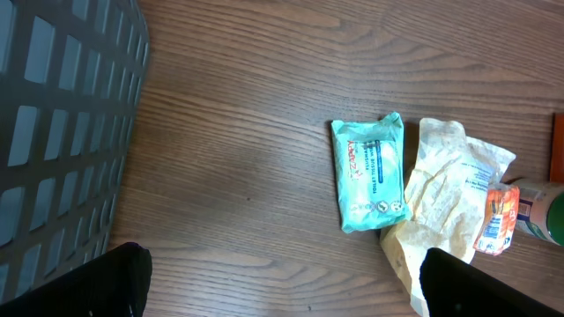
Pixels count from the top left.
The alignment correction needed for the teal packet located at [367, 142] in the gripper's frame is 9 cm right and 5 cm down.
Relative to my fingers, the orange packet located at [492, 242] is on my right.
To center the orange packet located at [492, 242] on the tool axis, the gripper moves 23 cm right and 15 cm down.
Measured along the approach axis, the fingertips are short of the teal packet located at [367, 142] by 21 cm.
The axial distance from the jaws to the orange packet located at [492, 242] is 17 cm.
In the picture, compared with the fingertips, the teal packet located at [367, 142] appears higher.
